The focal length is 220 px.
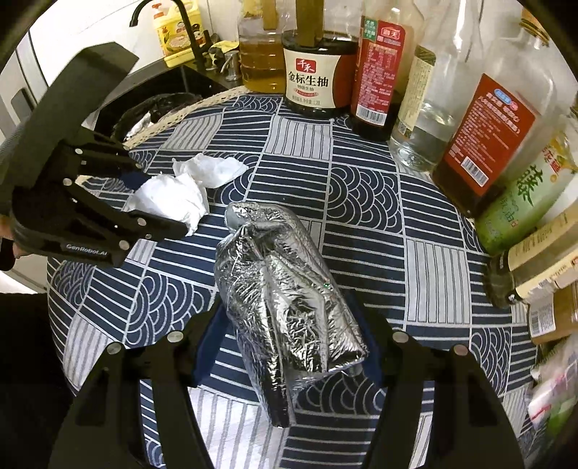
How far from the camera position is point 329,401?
0.388 feet

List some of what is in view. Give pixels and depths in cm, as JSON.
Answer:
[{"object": "bin", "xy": [155, 108], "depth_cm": 48.0}, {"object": "tissue", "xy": [173, 198], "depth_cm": 15.5}, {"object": "foil wrapper", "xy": [285, 289], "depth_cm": 8.4}]

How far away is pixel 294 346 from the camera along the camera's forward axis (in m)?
0.073

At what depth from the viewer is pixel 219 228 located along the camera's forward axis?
0.184 metres

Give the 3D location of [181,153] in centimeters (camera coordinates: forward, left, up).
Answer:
(23.6, 12.9, 10.5)

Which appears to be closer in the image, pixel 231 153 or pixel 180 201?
pixel 180 201

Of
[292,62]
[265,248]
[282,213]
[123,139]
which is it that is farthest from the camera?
[123,139]

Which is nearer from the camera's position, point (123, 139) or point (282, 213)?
point (282, 213)

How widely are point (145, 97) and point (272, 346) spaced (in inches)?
30.34

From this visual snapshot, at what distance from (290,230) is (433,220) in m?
0.161

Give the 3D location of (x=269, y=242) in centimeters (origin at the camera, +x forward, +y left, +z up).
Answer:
(9.5, 0.7, -0.1)

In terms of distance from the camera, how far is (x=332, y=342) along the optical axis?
0.238ft

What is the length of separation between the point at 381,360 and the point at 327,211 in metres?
0.140

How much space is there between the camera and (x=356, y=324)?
0.081 m

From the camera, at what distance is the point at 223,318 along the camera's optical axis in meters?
0.095

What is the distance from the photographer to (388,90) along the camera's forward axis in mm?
170

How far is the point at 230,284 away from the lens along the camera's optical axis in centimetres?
9.2

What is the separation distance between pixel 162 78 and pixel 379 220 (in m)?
0.734
